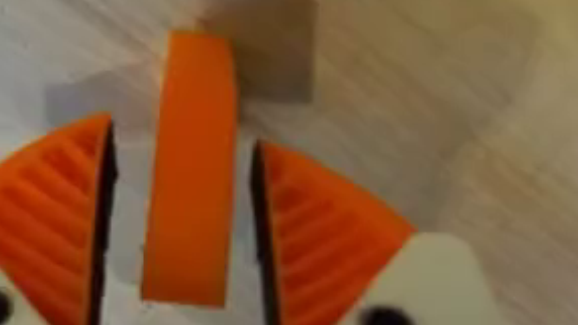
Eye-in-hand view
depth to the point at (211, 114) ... 185 millimetres
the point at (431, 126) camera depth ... 252 millimetres
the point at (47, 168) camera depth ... 167 millimetres
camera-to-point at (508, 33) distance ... 242 millimetres
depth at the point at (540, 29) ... 242 millimetres
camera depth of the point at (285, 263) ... 164 millimetres
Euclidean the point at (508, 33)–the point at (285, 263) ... 120 millimetres
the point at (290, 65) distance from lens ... 238 millimetres
